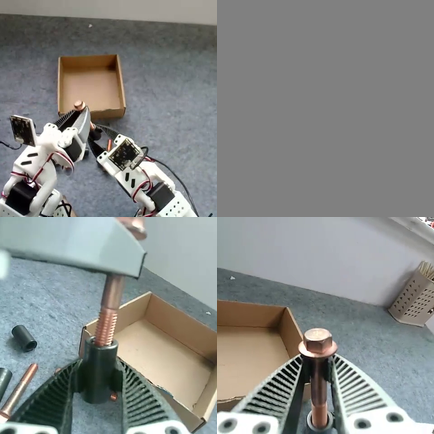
**I'm trying to tell which is farther from the camera, the loose copper bolt seen at column 16, row 392 or the spot at pixel column 100, row 397.**
loose copper bolt seen at column 16, row 392

**is the camera less than 0.04m away from the black sleeve seen at column 97, row 368**
No

**How far back from the lens is the spot at pixel column 204, row 322 (metres)?**
0.400

**Tell me by how much the spot at pixel column 88, row 372 is farther from the camera than the spot at pixel column 59, row 411. Answer in metres.**
0.027

